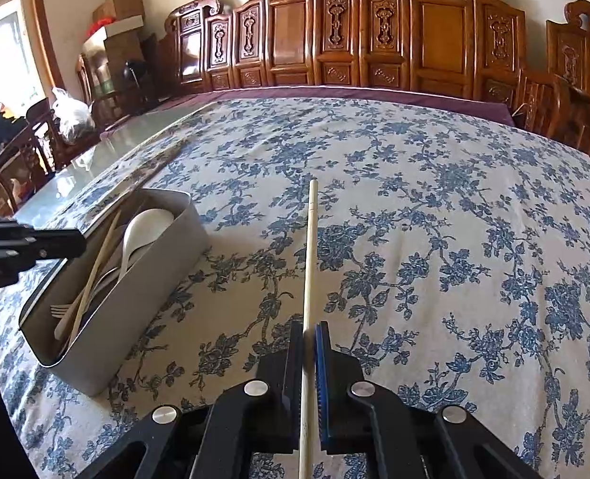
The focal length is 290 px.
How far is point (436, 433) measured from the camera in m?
0.058

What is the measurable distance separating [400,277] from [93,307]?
302 mm

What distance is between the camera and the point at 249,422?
0.065 m

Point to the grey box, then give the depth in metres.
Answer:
[158, 291], 0.234 metres

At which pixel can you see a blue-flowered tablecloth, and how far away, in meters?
(453,248), 0.240 meters

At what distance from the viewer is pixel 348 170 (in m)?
0.362

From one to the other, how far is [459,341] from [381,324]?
60 mm

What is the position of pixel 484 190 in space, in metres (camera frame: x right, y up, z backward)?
(0.229, 0.064, -0.300)

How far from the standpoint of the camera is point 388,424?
0.197 feet

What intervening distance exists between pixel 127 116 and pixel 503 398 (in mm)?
2009

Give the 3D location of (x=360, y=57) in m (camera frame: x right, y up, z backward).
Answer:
(0.274, 0.803, -1.077)

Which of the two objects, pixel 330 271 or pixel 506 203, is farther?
pixel 506 203

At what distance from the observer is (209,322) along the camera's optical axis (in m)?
0.222

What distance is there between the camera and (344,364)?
0.299 ft

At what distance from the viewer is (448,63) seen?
0.901m

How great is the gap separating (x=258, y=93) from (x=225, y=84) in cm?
37.8

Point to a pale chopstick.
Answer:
(310, 248)

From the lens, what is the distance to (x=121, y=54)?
143.9 cm

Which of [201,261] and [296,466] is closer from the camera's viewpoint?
[296,466]

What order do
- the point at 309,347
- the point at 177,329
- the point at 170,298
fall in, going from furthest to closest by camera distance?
the point at 170,298
the point at 177,329
the point at 309,347
